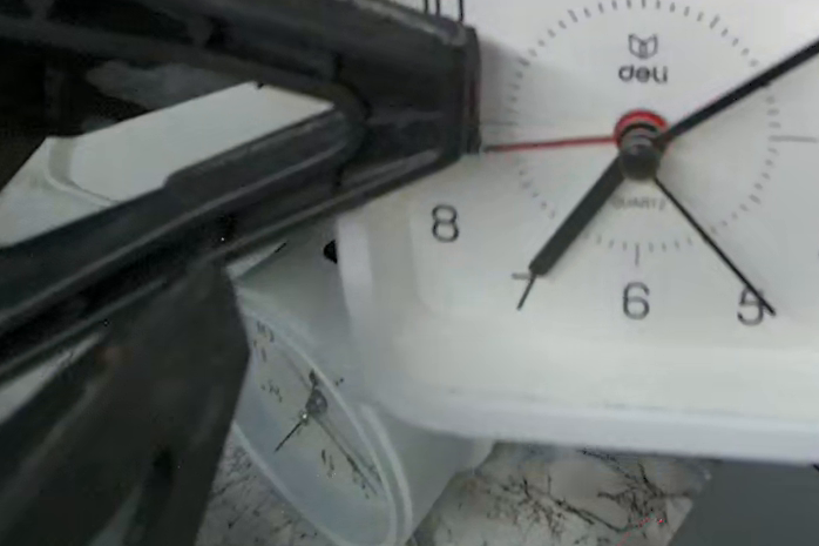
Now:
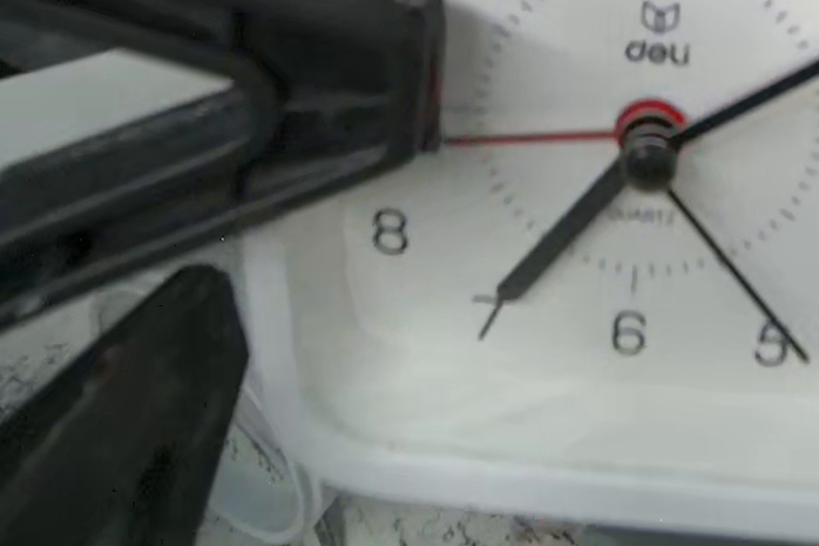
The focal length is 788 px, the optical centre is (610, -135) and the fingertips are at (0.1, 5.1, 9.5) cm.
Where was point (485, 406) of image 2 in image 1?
[526, 362]
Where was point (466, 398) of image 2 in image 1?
[510, 356]
